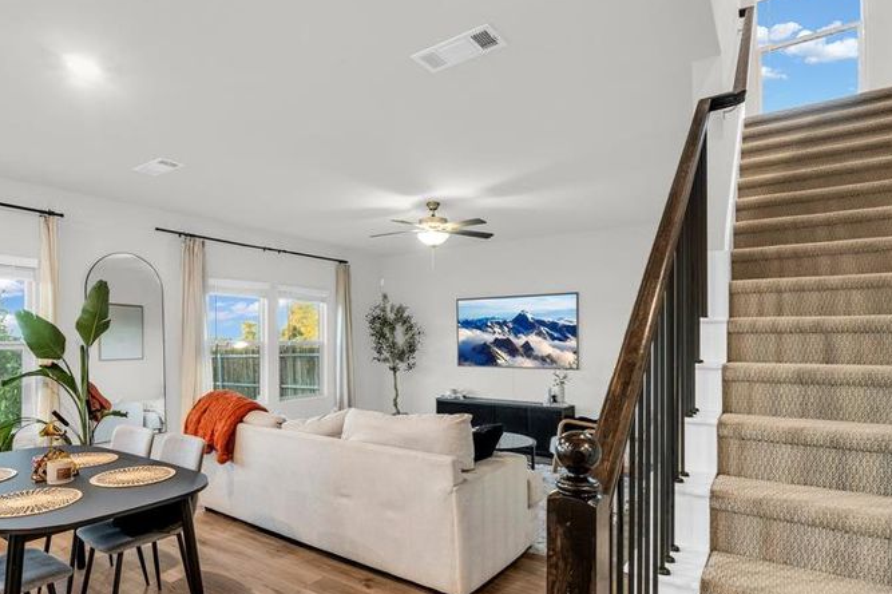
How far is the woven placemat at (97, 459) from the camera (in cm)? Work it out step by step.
Edge pixels: (74, 462), (118, 454)
True size ≈ 24.4 cm
Size in the image = sqrt((118 - 74)^2 + (462 - 454)^2) = 45 px
Focal length ≈ 550 px
Depth = focal length * true size / size in the image = 550 * 24.4 / 45 = 298.2 cm
